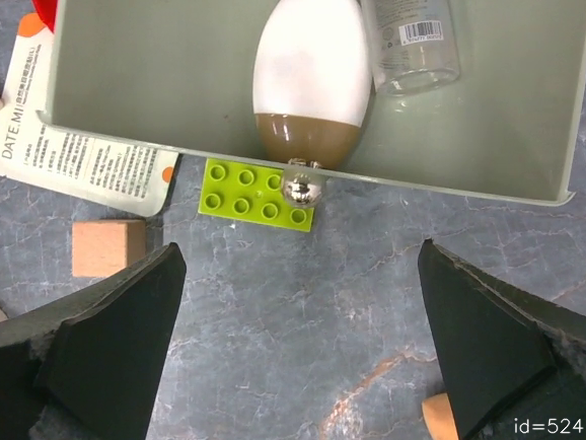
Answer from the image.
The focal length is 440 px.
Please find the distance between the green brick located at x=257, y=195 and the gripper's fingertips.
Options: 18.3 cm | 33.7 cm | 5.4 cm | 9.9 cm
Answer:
9.9 cm
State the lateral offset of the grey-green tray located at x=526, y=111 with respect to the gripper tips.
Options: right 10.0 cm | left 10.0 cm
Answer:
right 10.0 cm
